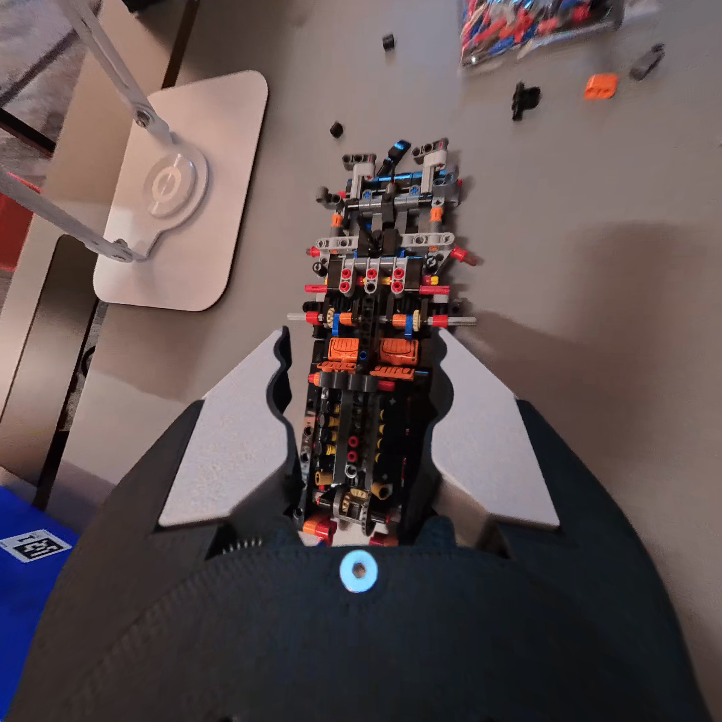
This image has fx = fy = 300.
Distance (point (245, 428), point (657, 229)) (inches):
9
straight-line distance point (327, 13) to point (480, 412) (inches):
14
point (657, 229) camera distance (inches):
7
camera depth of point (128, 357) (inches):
11
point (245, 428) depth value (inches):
3
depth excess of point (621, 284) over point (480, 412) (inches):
3
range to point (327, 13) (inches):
10
